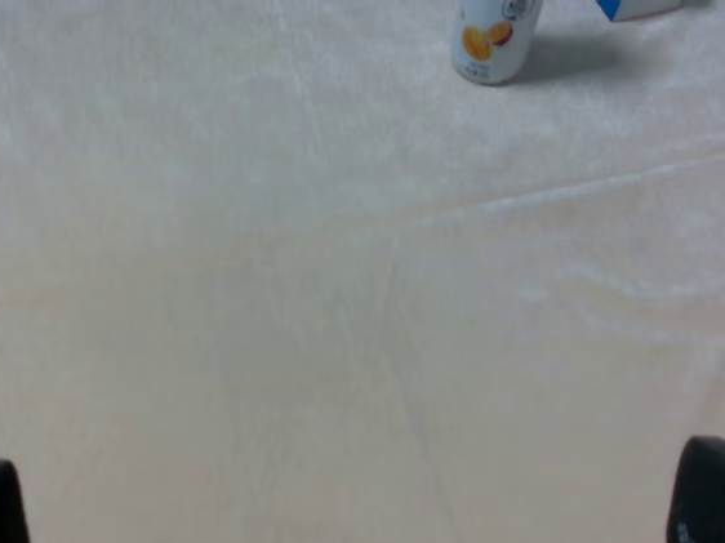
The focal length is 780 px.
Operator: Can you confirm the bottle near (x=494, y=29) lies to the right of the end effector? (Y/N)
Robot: Y
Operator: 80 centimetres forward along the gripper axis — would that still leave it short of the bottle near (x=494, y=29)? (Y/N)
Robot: N
